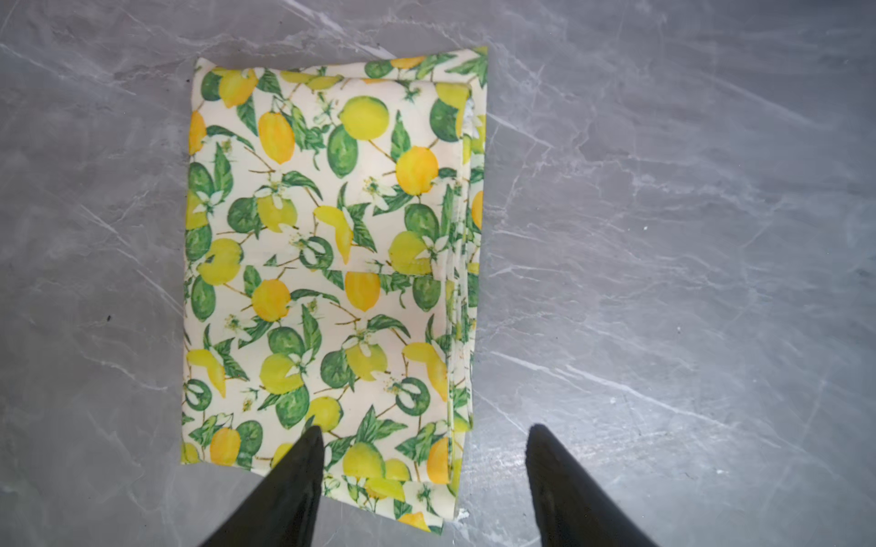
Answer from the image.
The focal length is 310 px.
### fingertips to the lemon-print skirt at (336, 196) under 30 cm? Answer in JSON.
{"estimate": true}

